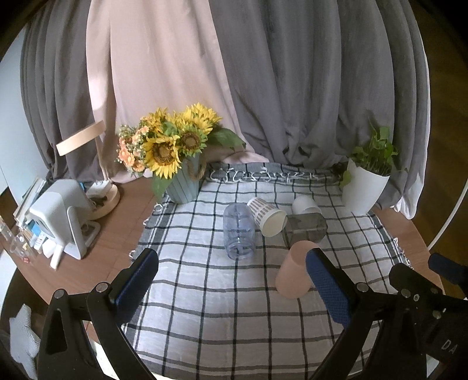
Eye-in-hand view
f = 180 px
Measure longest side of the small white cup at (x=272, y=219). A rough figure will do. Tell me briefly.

That's around 4 inches.

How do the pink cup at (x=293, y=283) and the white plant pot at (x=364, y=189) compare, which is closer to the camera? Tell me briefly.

Closer: the pink cup

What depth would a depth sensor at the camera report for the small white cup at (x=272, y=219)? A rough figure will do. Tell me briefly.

Close to 15 inches.

